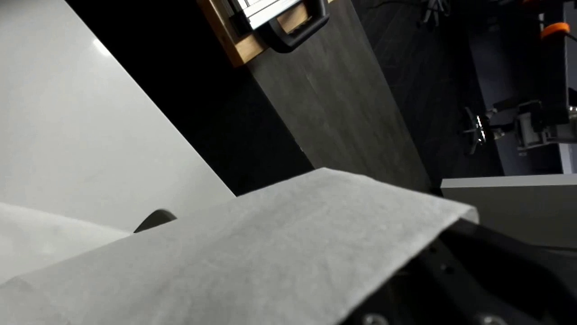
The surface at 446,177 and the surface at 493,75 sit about one hundred ninety-four centimetres from each other.
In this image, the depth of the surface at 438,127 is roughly three hundred sixty-nine centimetres.
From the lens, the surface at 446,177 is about three hundred seventy-four centimetres away.
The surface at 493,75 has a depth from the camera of four hundred sixty centimetres.
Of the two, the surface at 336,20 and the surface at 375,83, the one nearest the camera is the surface at 336,20.
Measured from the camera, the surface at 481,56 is four hundred fifty-five centimetres away.
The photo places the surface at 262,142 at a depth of one hundred sixty-seven centimetres.
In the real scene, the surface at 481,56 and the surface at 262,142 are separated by four hundred twenty-three centimetres, point to point.
